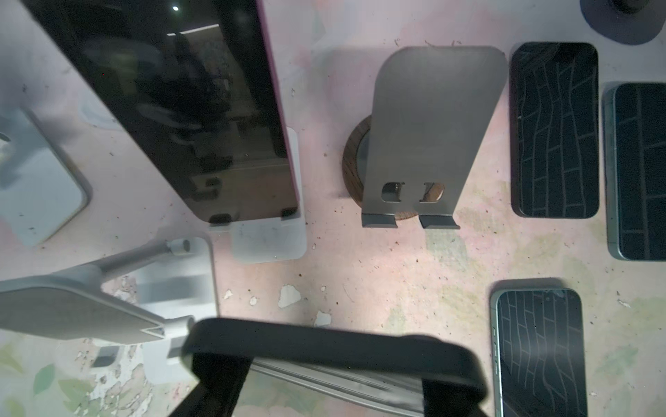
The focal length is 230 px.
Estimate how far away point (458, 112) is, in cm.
12.7
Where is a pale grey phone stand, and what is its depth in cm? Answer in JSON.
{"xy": [438, 87], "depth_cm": 12.0}
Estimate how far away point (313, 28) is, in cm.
21.6
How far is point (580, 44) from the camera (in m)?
0.21
